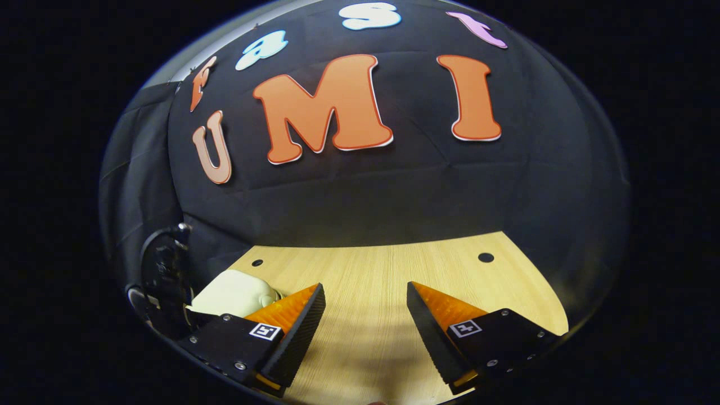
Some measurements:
If I'm looking through this camera, how far away is the black cloth wall at (365,190)?
=> 51.1 centimeters
the camera and the point at (323,256) less than 40 centimeters apart?
=> no
Please report the distance between the lens and the point at (242,194).
=> 57.3 centimeters
How much further away from here is the point at (410,264) than the point at (455,147)?
=> 13.6 centimeters
